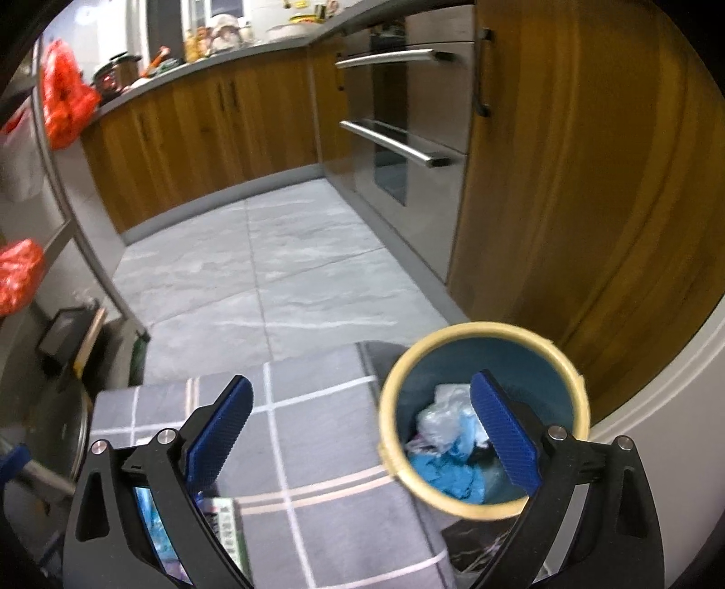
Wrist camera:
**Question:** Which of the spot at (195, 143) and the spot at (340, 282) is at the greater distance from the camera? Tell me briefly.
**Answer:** The spot at (195, 143), by depth.

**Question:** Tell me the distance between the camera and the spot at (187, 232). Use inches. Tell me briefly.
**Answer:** Close to 44.8 in.

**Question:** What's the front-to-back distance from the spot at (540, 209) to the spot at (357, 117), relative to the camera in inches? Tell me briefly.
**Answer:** Something like 17.0 in.

